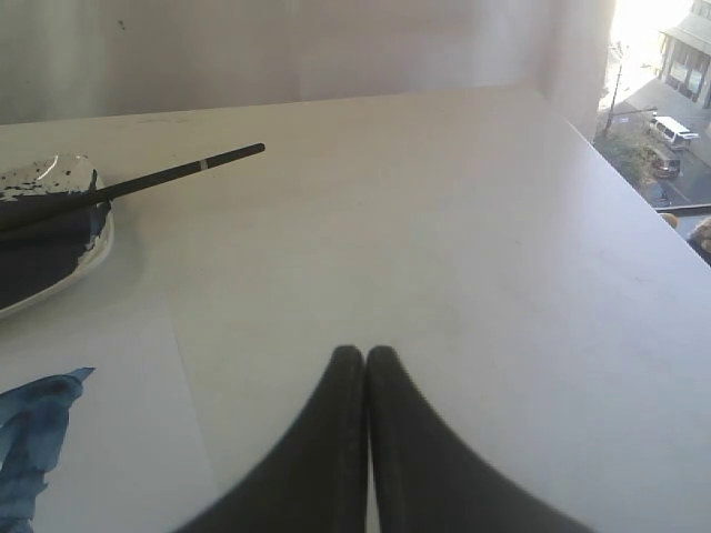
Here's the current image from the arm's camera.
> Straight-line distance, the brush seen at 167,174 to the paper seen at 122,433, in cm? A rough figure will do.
25cm
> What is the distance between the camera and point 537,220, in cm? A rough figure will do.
45cm
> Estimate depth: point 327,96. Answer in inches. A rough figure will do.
31in
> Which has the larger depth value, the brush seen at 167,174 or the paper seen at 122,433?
The brush
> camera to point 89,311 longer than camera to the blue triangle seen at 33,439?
Yes
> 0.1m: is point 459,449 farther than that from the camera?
No
